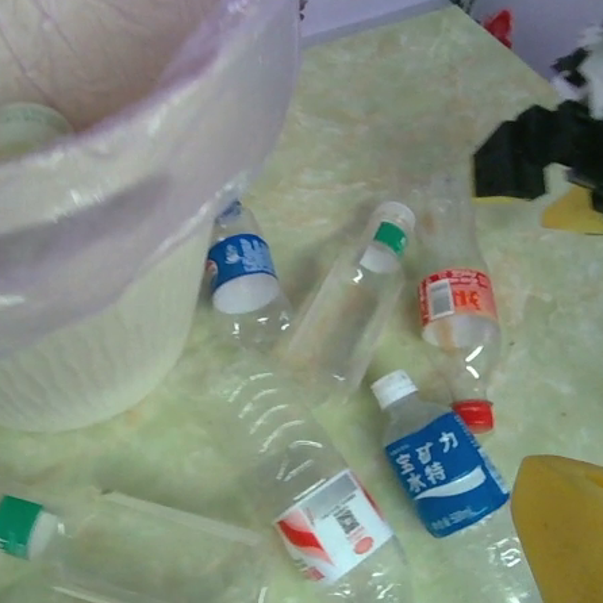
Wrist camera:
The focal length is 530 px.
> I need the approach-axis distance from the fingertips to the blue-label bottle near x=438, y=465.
18.7 cm
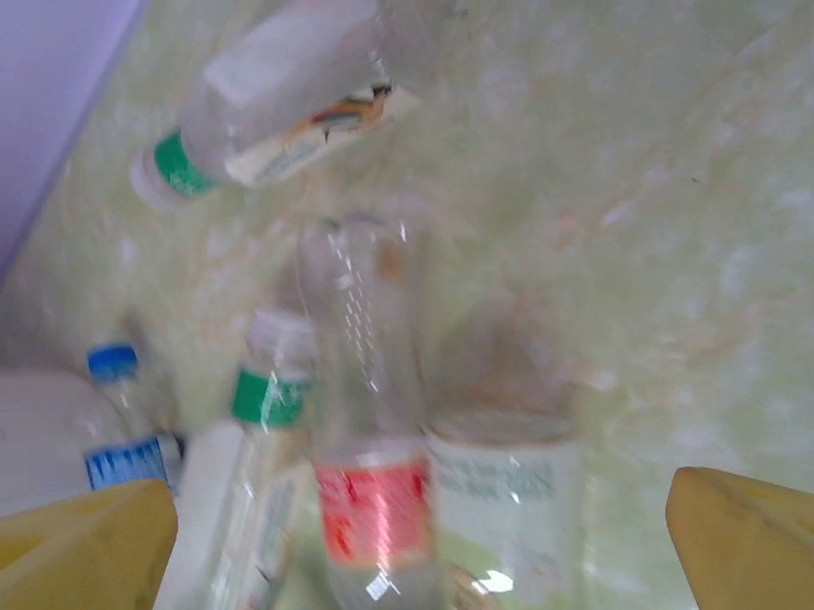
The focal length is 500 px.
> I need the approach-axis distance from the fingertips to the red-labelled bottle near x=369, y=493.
9.5 cm
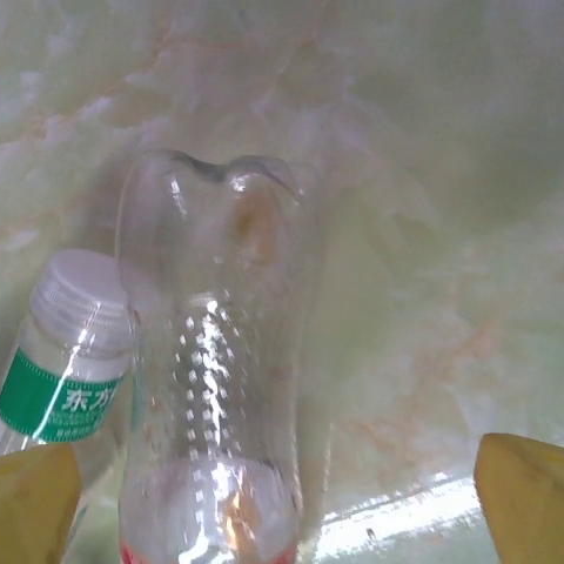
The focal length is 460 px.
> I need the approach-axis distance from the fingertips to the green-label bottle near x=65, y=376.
5.5 cm
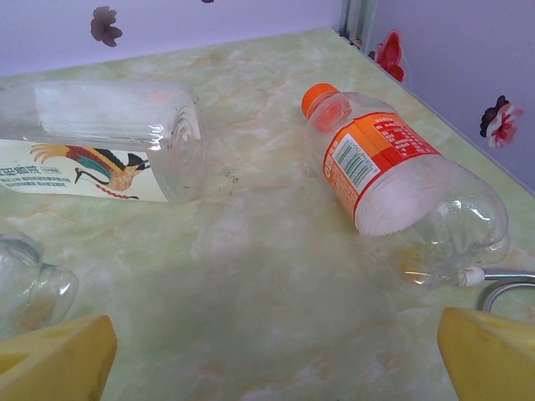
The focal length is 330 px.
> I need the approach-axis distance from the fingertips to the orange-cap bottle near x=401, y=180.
6.9 cm
